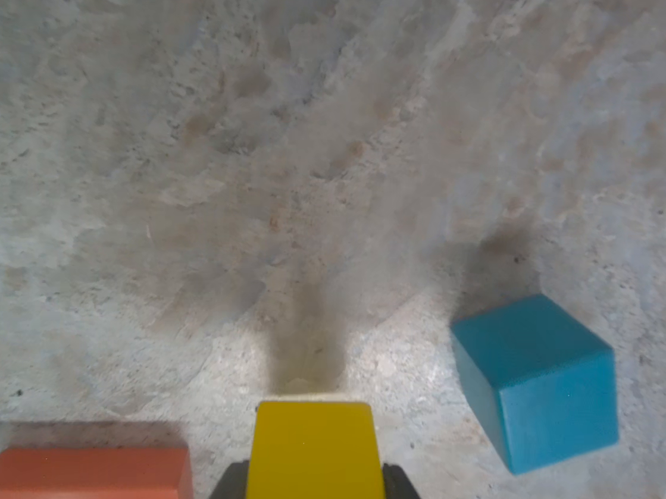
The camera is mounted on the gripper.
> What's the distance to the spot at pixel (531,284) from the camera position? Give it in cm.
12.5 cm from the camera.
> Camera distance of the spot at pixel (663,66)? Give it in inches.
The spot at pixel (663,66) sits about 4.3 in away.
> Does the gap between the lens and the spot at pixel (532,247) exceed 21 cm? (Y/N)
N
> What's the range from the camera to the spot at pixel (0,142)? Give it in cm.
Looks like 9.6 cm.
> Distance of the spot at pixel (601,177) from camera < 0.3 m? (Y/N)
Y
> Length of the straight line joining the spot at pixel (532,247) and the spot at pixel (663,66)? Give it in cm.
Straight line: 5.2 cm.
